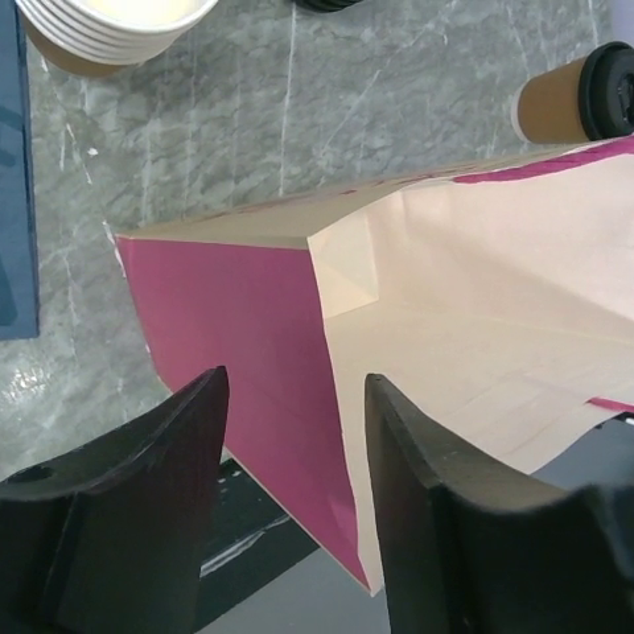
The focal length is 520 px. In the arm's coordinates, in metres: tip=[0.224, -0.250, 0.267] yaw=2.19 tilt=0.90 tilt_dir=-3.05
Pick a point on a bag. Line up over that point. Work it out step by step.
Bag: at (523, 296)
Going straight down, the gripper lands at: (282, 376)
Offset right in the image ≈ 0.203 m
Offset up in the image ≈ 0.010 m
Image right, in the arm's axes = (cos(yaw), sin(yaw)) = (cos(2.19), sin(2.19)) = (-0.580, 0.814)
Image up, in the arm's axes = (-sin(yaw), cos(yaw)) = (-0.814, -0.580)
Move = offset right · image right + offset up · image up = 0.203 · (-0.580, 0.814) + 0.010 · (-0.814, -0.580) = (-0.126, 0.159) m
New position = tip + move = (0.224, -0.250) + (-0.126, 0.159) = (0.098, -0.091) m
Length of the move = √((-0.126)² + 0.159²) = 0.203 m
Lined up to begin with (within 0.02 m)? 0.203 ≥ 0.02, so no
